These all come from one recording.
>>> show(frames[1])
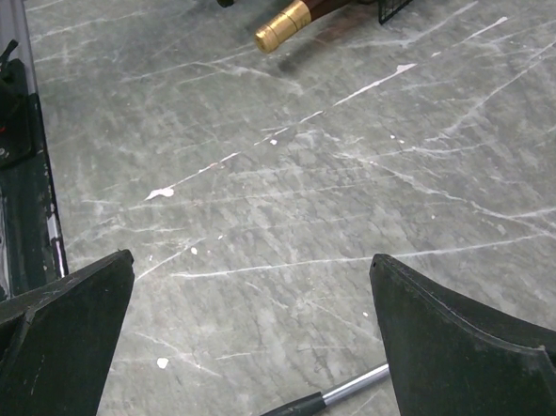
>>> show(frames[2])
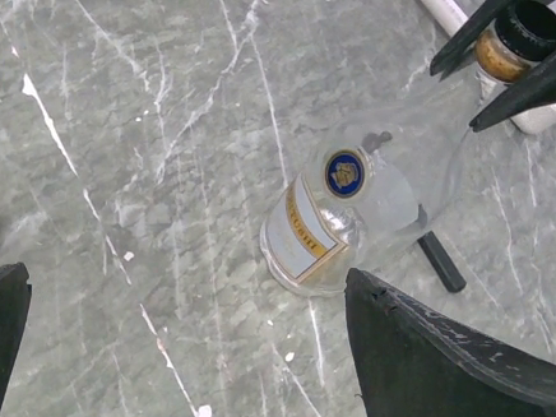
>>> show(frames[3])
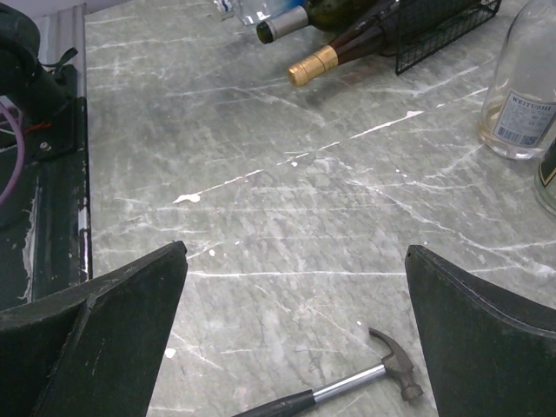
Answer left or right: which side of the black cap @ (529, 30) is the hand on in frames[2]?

left

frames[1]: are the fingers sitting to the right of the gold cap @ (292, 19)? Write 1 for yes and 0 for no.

0

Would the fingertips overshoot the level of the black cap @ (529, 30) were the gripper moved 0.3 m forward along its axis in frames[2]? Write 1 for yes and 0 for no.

1

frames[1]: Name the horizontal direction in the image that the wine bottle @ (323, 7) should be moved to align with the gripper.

left

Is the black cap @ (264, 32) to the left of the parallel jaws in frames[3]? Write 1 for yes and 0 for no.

1

